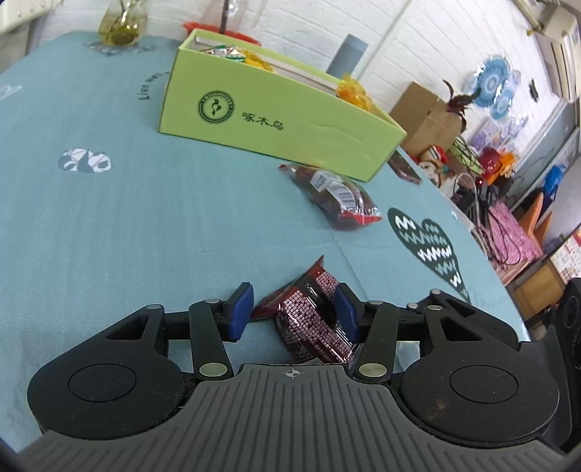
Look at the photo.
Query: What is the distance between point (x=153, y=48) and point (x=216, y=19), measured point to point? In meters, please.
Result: 0.155 meters.
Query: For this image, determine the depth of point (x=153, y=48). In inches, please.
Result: 16.3 inches.
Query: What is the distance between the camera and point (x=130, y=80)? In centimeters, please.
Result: 28.7 centimeters.
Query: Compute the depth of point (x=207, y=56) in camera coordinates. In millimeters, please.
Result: 193 millimeters.
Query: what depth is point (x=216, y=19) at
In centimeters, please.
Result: 45.4 centimeters.
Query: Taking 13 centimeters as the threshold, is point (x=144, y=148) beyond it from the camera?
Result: Yep.
